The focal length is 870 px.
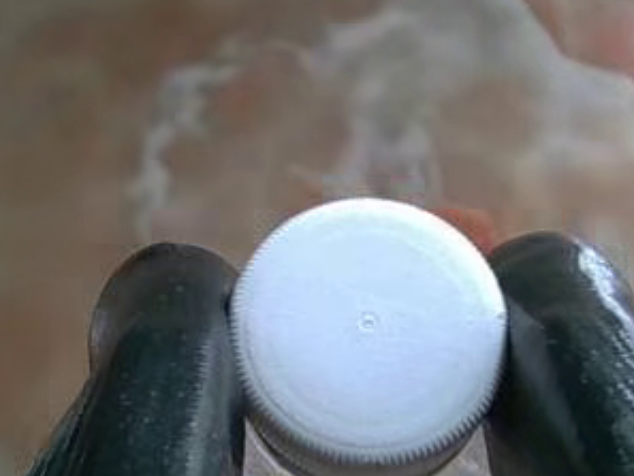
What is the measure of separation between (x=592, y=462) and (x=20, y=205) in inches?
9.62

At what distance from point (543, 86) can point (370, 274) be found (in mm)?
198

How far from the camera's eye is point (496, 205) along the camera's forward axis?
253mm

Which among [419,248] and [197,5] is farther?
[197,5]

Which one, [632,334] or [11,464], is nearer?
[632,334]

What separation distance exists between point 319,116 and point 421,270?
19.1 cm

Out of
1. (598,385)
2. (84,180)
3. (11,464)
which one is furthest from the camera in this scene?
(84,180)

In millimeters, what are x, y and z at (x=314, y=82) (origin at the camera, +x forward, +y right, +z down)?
(282, -1, -51)

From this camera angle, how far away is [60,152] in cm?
28.5

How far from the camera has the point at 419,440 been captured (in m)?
0.083

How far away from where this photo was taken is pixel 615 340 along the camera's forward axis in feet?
0.255

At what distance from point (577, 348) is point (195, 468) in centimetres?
3.6

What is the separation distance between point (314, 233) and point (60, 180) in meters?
0.206

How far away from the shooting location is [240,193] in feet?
0.879

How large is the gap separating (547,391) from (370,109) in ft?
0.673

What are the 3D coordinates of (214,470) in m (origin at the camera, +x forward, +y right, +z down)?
(0.065, -0.008, 0.018)

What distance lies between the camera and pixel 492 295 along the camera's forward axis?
0.294 ft

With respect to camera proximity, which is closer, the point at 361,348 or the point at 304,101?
the point at 361,348

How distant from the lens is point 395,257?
0.297 feet

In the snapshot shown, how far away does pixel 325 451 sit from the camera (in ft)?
0.272

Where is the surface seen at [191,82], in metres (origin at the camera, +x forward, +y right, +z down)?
(0.290, -0.043, -0.052)

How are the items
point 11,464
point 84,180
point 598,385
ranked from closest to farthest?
point 598,385
point 11,464
point 84,180

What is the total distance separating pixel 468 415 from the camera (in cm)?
8.4
